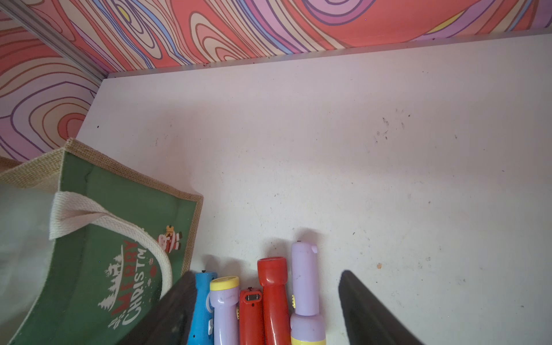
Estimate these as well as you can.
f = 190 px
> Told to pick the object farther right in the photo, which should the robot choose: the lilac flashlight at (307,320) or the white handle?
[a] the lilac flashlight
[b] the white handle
a
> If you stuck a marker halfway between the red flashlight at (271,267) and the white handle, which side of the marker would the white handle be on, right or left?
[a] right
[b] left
b
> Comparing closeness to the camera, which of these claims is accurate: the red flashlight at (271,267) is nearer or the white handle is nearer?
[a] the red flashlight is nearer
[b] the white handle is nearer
b
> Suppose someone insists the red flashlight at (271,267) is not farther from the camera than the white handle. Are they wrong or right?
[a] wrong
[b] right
a
